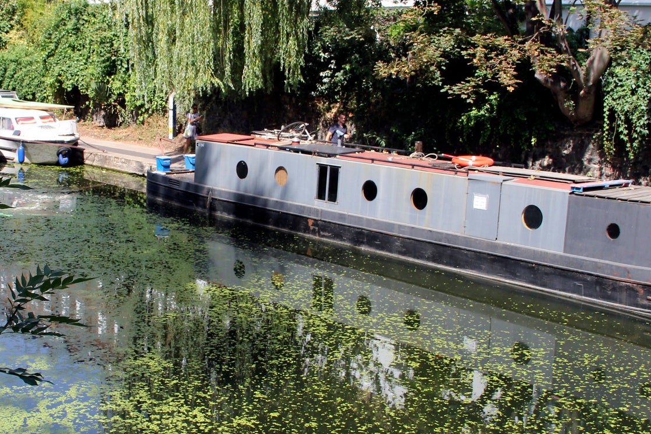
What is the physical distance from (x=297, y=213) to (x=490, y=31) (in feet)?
17.1

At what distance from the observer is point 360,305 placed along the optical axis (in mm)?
10479

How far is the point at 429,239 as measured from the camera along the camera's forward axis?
1252 cm

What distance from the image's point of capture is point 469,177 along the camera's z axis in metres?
12.2

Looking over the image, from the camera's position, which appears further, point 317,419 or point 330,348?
point 330,348

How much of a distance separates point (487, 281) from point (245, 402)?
5544mm

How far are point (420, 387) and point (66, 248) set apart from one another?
605cm

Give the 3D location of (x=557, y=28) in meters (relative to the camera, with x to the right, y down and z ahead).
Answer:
(3.48, -2.86, 13.55)

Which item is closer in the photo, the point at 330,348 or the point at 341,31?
the point at 330,348

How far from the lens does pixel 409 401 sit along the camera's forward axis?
7527 mm

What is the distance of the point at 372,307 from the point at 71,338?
365 centimetres

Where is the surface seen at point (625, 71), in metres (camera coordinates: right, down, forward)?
(4.79, -2.34, 14.49)

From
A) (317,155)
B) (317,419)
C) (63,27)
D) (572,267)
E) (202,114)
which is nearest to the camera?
(317,419)

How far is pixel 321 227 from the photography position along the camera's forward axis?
1385 centimetres

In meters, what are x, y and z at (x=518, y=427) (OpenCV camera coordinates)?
(1.54, 1.70, 7.18)

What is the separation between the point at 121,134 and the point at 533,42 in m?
12.9

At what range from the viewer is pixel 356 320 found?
386 inches

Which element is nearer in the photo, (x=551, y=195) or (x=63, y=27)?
(x=551, y=195)

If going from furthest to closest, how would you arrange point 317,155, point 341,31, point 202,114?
point 202,114 → point 341,31 → point 317,155

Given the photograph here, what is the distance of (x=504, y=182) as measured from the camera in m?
11.8

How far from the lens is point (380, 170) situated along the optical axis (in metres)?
13.1

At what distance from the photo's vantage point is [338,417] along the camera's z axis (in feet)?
23.1

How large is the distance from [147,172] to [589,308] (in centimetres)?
933
